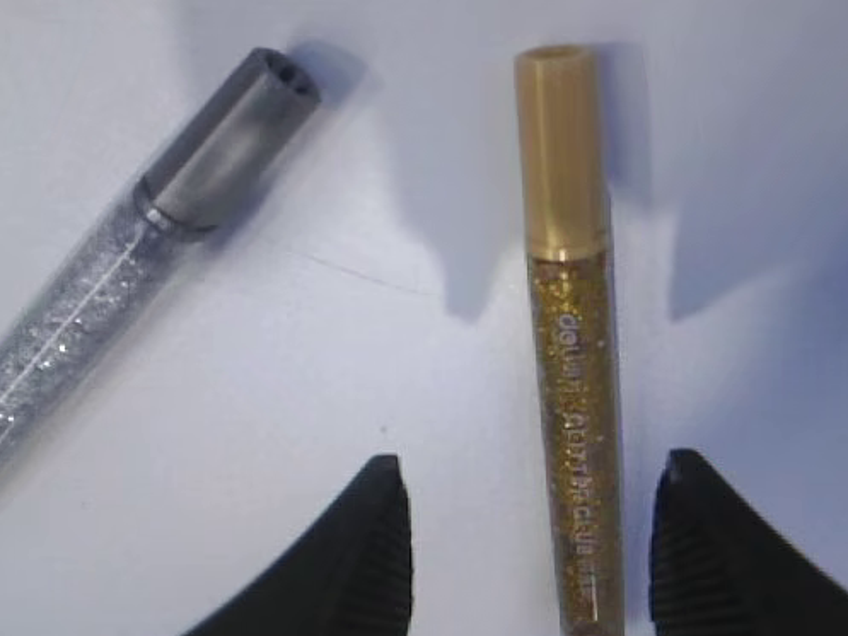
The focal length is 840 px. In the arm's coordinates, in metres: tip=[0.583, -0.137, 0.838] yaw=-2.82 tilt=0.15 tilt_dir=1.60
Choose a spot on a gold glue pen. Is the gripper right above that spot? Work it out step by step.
Gold glue pen: pixel (567, 386)
Where the gripper would land: (531, 354)
Gap right in the image ≈ 0.007 m
Gap up in the image ≈ -0.005 m
Image right, in the arm's axes = (cos(yaw), sin(yaw)) = (cos(-2.82), sin(-2.82)) = (-0.949, -0.316)
Image up, in the arm's axes = (-sin(yaw), cos(yaw)) = (0.316, -0.949)
Move = gap right × image right + gap up × image up = 0.007 × (-0.949, -0.316) + (-0.005) × (0.316, -0.949) = (-0.008, 0.003) m
Target = tip + move = (0.583, -0.137) + (-0.008, 0.003) = (0.575, -0.134) m
Distance to move = √((-0.008)² + 0.003²) = 0.009 m
Lined up (within 0.02 m)? 0.009 < 0.02, so yes
